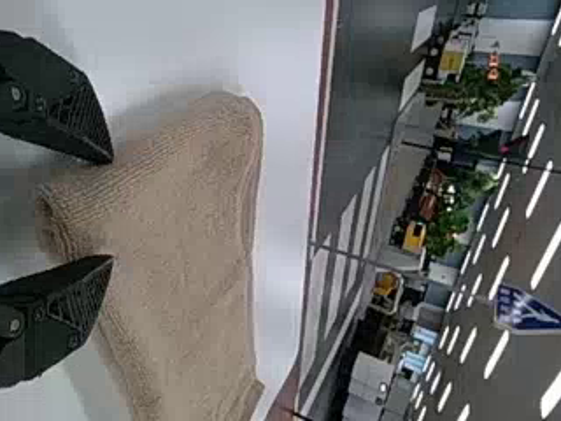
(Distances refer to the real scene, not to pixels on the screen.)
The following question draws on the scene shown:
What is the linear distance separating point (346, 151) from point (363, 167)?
1.133 meters

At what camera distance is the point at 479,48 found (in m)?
13.130

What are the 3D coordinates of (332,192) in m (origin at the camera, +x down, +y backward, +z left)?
(-0.190, -3.976, -0.522)

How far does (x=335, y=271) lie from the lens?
17.244 feet

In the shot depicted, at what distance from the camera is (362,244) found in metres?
6.490

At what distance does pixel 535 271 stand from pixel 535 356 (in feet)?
5.382

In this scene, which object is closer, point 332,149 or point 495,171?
point 332,149

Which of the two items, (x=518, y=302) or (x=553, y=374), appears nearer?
(x=518, y=302)

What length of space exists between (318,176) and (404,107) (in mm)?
4309

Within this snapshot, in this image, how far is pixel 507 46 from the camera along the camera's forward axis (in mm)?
12890

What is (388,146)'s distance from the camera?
21.334ft

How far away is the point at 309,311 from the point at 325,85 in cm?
259.5

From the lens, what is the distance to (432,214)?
36.268ft

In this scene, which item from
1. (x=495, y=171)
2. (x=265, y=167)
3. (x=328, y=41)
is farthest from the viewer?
(x=495, y=171)

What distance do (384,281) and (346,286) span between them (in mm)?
2419

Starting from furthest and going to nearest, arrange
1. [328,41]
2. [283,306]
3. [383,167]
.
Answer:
1. [383,167]
2. [328,41]
3. [283,306]

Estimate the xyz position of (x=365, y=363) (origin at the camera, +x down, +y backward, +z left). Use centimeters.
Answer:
(322.6, -815.7, -176.7)

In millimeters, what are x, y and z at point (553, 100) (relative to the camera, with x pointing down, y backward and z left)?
(-2500, -9159, -6174)

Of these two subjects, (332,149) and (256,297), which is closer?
(256,297)

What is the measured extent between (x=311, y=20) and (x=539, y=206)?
870.8 centimetres

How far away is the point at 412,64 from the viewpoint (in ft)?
21.673

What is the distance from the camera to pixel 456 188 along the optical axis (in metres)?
12.798

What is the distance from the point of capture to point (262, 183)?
1.353 feet
